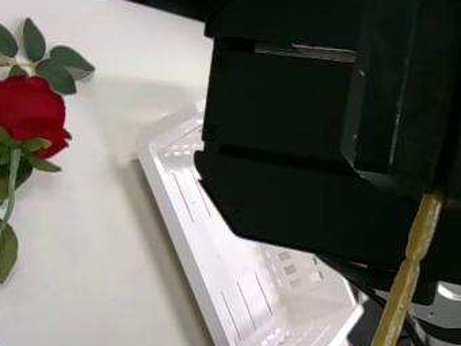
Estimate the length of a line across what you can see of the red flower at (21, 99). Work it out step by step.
Actual span: about 5.8 cm
Edges: (14, 138), (26, 76)
Span in the image = sqrt((26 - 14)^2 + (138 - 76)^2) = 63 px
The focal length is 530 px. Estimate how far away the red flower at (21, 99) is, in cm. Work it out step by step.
Depth = focal length * actual span / span in the image = 530 * 5.8 / 63 = 48.8 cm
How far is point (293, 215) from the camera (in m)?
0.123
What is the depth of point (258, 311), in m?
0.794
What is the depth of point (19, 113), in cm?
46.2
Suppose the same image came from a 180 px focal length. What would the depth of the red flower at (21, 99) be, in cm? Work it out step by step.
Depth = focal length * actual span / span in the image = 180 * 5.8 / 63 = 16.6 cm
